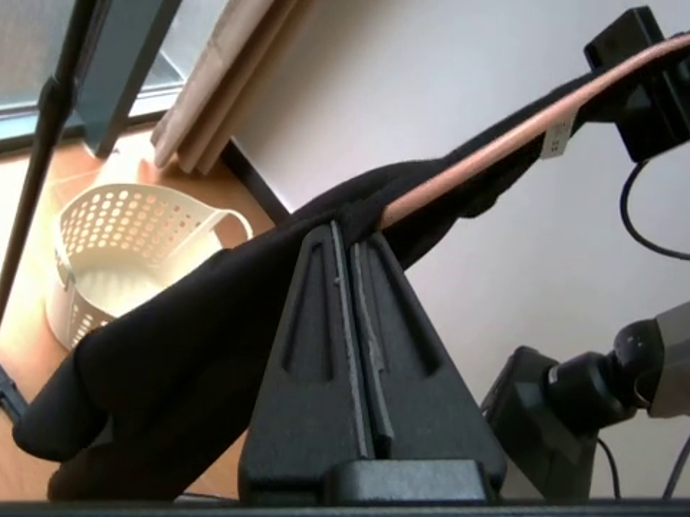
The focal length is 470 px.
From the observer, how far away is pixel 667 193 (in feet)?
3.89

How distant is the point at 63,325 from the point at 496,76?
1235 millimetres

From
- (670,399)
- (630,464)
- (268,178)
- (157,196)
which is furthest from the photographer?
(268,178)

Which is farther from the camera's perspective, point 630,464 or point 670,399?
point 630,464

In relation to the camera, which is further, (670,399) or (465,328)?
(465,328)

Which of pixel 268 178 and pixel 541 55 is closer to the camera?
pixel 541 55

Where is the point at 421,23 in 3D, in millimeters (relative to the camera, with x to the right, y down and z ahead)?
(209, -644, 1293)

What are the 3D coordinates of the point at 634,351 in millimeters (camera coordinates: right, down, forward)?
(321, 103, 541)

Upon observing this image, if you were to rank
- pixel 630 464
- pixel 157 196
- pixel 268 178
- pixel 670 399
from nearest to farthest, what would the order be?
pixel 670 399 → pixel 157 196 → pixel 630 464 → pixel 268 178

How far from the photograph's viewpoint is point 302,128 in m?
1.61

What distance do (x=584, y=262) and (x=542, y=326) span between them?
247 millimetres

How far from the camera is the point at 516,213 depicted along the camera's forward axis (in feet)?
4.51

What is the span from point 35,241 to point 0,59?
1.519ft

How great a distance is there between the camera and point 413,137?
4.699 ft

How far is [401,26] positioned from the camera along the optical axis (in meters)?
1.32

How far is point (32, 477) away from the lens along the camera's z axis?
0.90 meters

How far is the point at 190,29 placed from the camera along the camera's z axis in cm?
156.7

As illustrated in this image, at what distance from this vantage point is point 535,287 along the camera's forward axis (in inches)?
56.41

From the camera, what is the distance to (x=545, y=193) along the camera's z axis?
1.32 metres

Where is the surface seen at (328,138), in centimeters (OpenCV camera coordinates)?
(-5.8, -40.4, 157.6)

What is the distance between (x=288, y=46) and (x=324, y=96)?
245 mm

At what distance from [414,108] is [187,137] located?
72.0 cm

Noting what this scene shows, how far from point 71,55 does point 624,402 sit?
2.299ft
